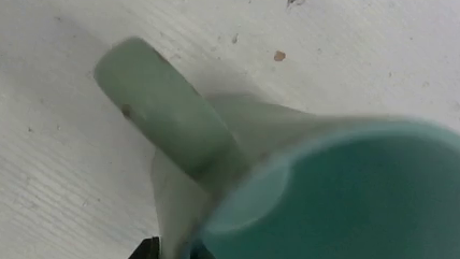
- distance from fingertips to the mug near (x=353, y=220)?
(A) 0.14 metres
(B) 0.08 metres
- B
